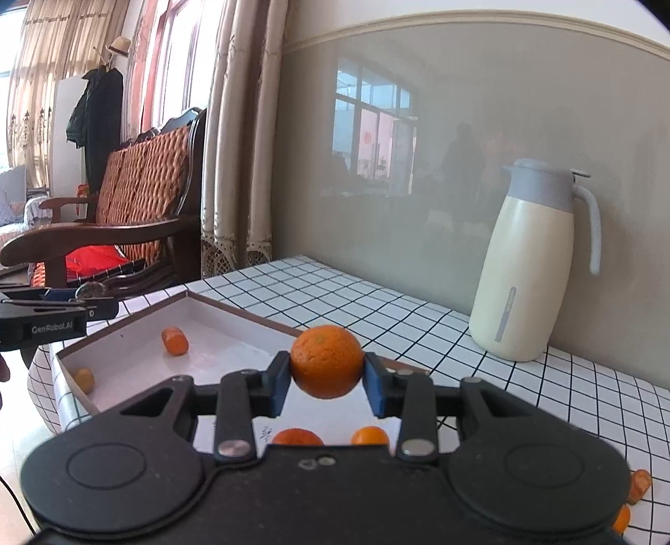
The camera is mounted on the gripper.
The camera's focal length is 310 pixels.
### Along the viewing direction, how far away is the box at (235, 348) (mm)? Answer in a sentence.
The distance from the camera to the box at (235, 348) comes out to 365 millimetres.

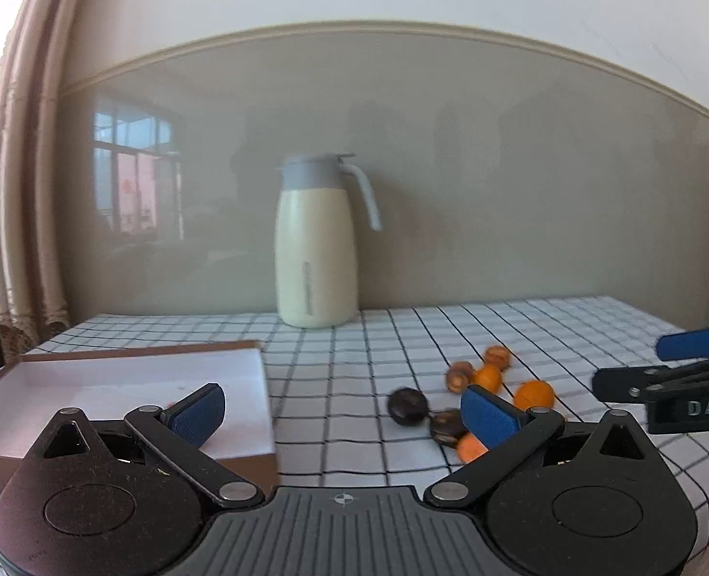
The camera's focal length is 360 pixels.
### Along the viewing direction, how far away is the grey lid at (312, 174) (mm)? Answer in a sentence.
The distance from the camera to the grey lid at (312, 174) comes out to 523 millimetres.

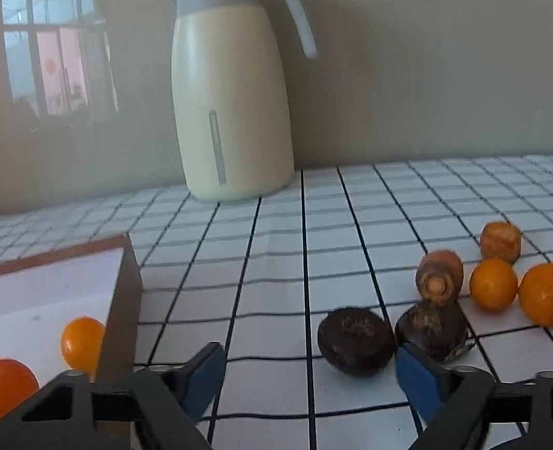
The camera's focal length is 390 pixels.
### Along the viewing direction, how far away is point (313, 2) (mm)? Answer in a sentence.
The distance from the camera to point (313, 2) comes out to 443 millimetres.

